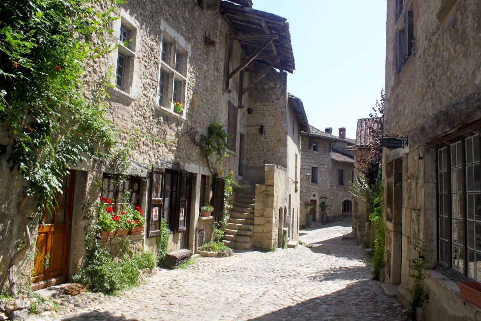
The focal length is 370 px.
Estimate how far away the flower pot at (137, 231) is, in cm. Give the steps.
Edge pixels: (129, 231), (144, 230)
True span ≈ 24.9 cm
Apparent span = √((144 - 129)² + (231 - 230)²) = 15 px
Depth = focal length × true span / apparent span = 370 × 24.9 / 15 = 614.2 cm
